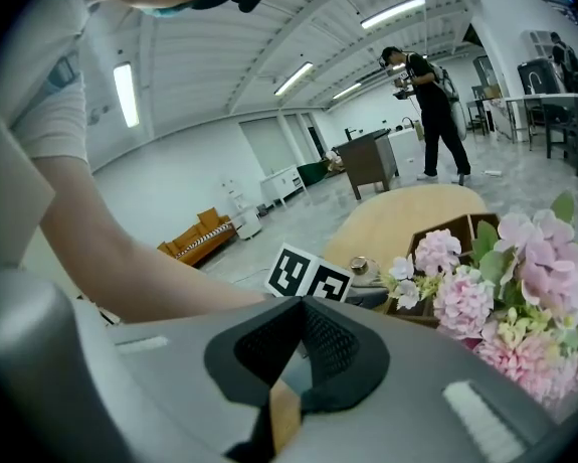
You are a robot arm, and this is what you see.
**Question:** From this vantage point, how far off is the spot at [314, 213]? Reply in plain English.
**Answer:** The spot at [314, 213] lies at roughly 2.17 m from the camera.

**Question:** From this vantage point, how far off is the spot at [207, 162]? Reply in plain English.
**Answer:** The spot at [207, 162] lies at roughly 2.92 m from the camera.

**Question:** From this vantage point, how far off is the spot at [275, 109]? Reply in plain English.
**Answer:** The spot at [275, 109] lies at roughly 3.63 m from the camera.

